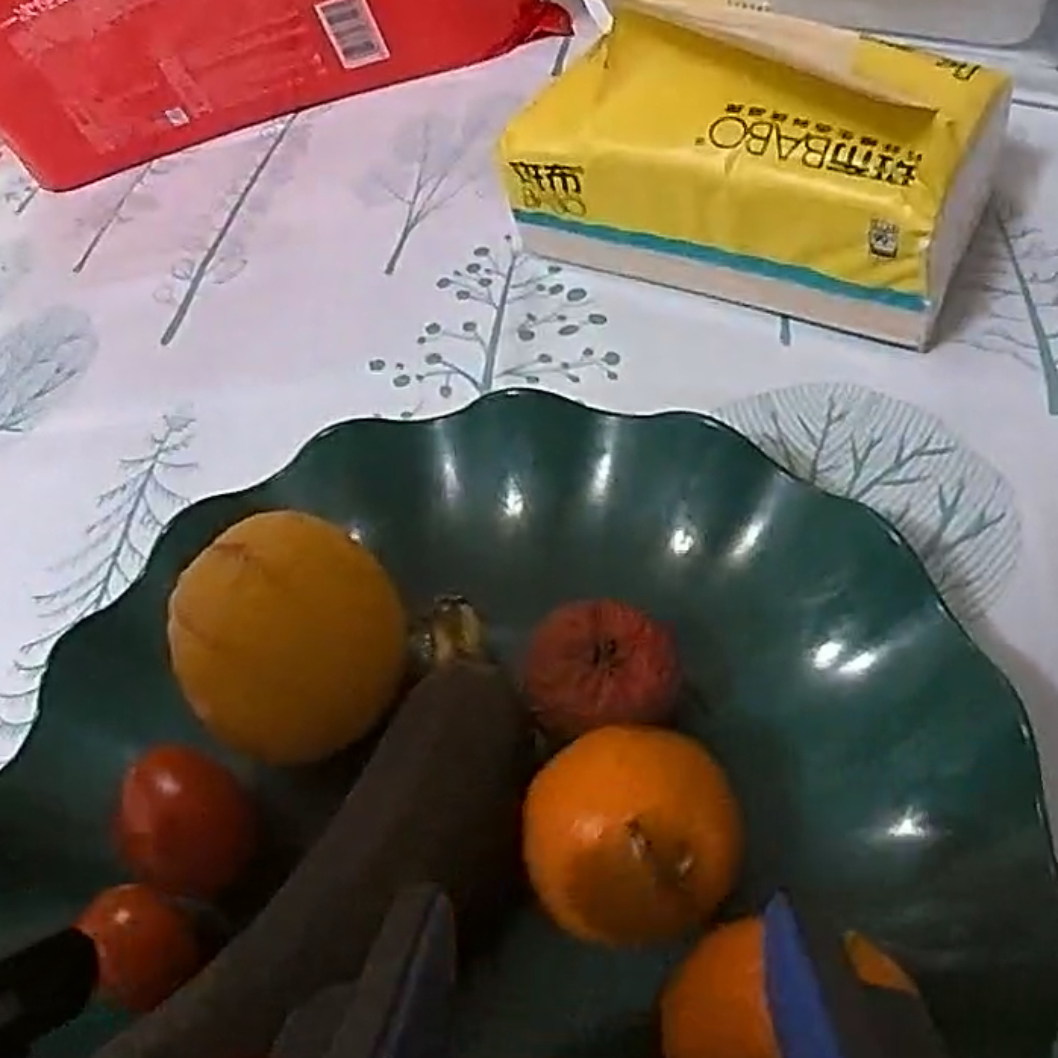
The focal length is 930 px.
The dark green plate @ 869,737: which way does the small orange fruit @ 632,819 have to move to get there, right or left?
right
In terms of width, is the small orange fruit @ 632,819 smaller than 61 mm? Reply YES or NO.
YES
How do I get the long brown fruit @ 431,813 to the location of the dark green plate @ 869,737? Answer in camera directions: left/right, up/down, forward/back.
right 83 mm, up 12 mm, forward 15 mm
